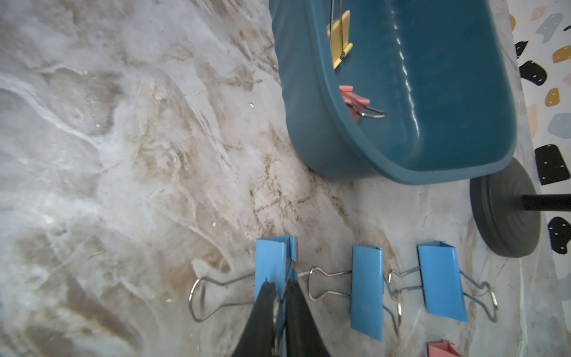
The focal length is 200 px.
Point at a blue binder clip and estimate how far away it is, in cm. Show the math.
Position in the image: (439, 268)
Edge pixels: (435, 314), (458, 260)
Span in pixels = sqrt((458 - 435)^2 + (314 - 260)^2) = 59 px
Real span: about 4.6 cm
Distance from the camera = focal length * real span / span in pixels = 200 * 4.6 / 59 = 15.6 cm
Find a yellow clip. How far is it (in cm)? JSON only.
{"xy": [342, 46], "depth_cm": 16.0}
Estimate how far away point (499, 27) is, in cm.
32.7
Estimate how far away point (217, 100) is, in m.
0.128
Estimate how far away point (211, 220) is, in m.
0.116
